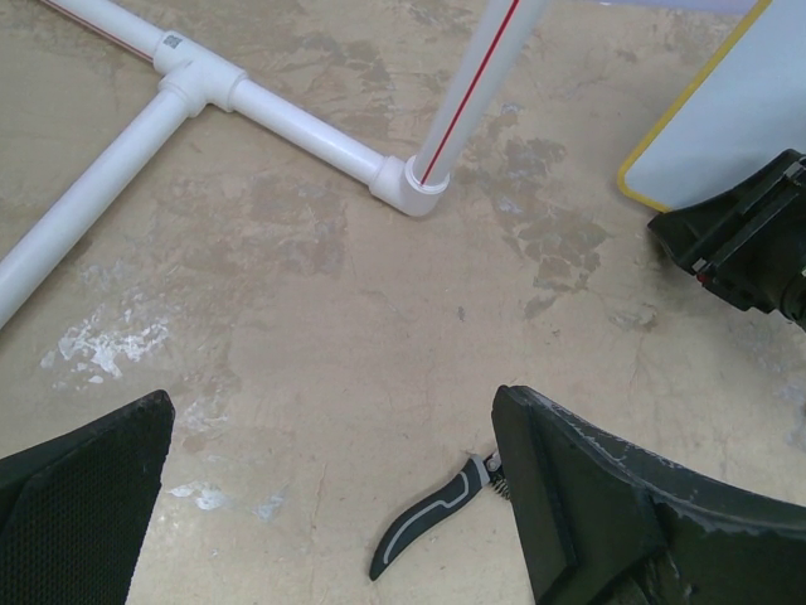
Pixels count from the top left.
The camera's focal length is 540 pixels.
Question: My fingers vs the whiteboard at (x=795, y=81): how far apart, left to right, in centimetres? Round it.
Answer: 30 centimetres to the right

Question: How far ahead, along the approach direction, is the whiteboard from the gripper fingers, in centimetres? Round it.
Answer: 28 centimetres

